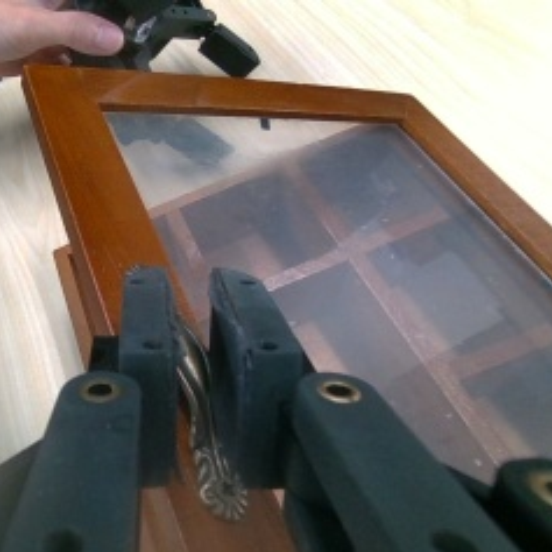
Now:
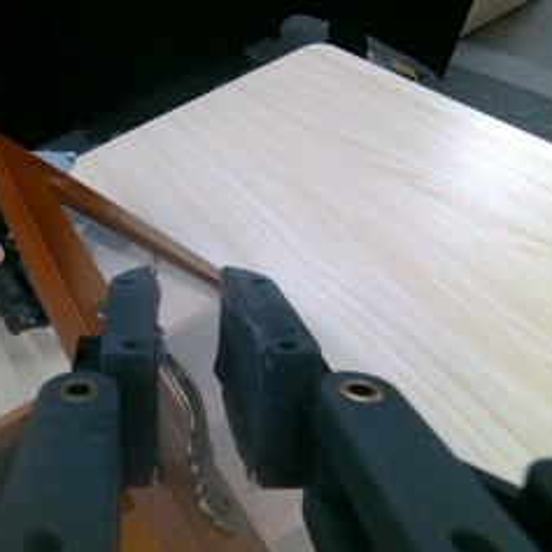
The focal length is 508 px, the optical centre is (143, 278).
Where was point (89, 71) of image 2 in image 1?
out of view
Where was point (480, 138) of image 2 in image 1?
out of view
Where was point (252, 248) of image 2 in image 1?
[406, 79]
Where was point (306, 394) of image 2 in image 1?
on the gripper
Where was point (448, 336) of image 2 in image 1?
out of view
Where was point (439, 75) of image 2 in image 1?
out of view
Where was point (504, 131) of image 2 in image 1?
out of view
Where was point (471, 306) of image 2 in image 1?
out of view
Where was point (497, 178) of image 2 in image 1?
out of view
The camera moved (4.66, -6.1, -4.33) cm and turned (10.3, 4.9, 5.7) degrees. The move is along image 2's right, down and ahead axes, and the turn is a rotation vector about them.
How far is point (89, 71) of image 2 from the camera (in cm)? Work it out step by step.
Same point in image 1: out of view, so can't triangulate
Depth ≈ 98.6 cm
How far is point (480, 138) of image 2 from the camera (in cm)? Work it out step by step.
Same point in image 1: out of view, so can't triangulate
Depth ≈ 43.9 cm
